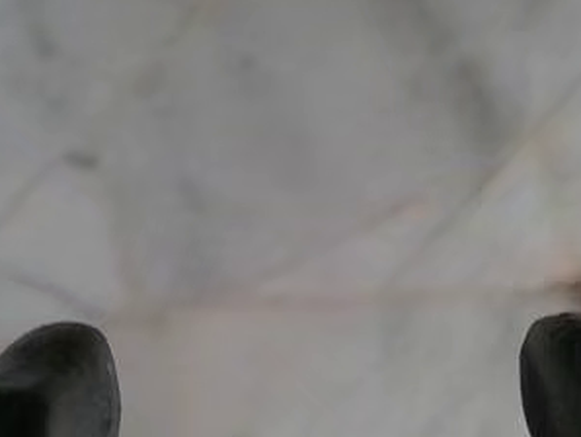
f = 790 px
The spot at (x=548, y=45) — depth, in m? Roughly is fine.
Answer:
about 0.83 m
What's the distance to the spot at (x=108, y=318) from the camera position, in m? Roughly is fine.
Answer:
about 0.71 m
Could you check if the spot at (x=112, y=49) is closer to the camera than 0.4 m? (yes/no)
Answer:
no
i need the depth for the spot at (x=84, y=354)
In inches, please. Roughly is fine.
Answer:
about 4 in
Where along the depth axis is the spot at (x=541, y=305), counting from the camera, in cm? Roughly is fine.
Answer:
about 69 cm
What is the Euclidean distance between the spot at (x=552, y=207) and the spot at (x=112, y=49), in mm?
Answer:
about 462 mm
